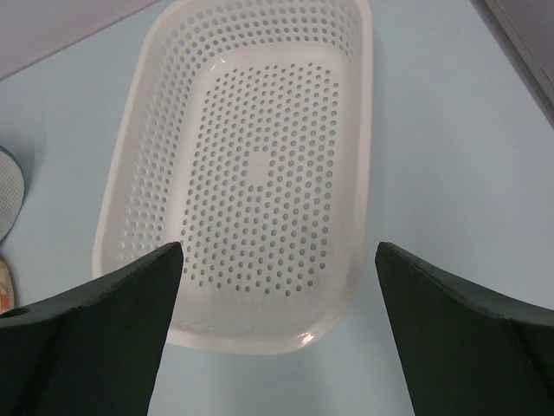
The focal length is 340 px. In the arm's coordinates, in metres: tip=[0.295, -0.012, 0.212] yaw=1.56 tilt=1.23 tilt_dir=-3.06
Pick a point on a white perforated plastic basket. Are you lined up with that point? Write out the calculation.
White perforated plastic basket: at (252, 165)
Spot straight below the gripper: (334, 288)
Gap right in the image ≈ -0.083 m
Gap up in the image ≈ 0.135 m
Image right, in the arm's axes = (cos(yaw), sin(yaw)) = (cos(1.56), sin(1.56)) = (0.011, 1.000)
Image up, in the arm's axes = (-sin(yaw), cos(yaw)) = (-1.000, 0.011)
Move = gap right × image right + gap up × image up = -0.083 × (0.011, 1.000) + 0.135 × (-1.000, 0.011) = (-0.136, -0.082) m
New position = tip + move = (0.295, -0.012) + (-0.136, -0.082) = (0.159, -0.094) m
Distance to move = √((-0.136)² + (-0.082)²) = 0.159 m
Lined up (within 0.02 m)? 0.159 ≥ 0.02, so no
